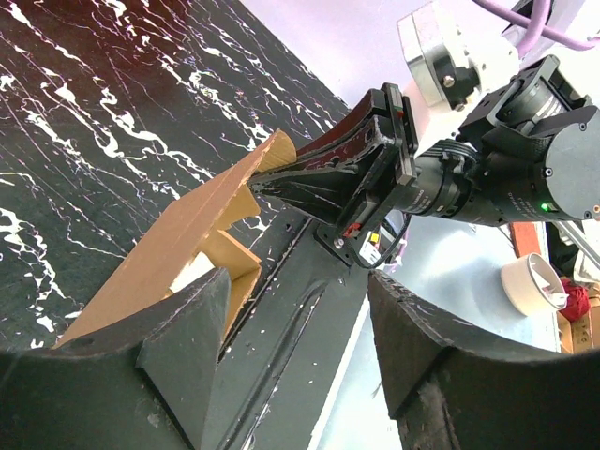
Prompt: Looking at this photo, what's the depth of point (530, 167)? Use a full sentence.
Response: From where the picture was taken, point (530, 167) is about 8.5 inches away.

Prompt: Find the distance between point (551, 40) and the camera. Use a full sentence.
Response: The photo places point (551, 40) at a depth of 12.7 inches.

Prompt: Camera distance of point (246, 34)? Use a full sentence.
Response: From the lens, point (246, 34) is about 24.8 inches away.

